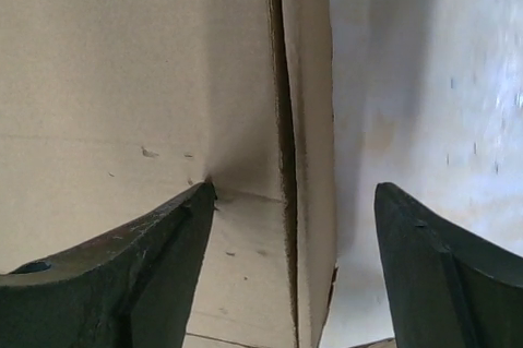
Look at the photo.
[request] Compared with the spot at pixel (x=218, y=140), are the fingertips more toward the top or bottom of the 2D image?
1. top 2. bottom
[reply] 2
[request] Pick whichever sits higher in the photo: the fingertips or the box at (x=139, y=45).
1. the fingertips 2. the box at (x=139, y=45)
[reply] 2
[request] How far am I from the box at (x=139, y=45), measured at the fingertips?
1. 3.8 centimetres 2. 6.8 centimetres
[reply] 2
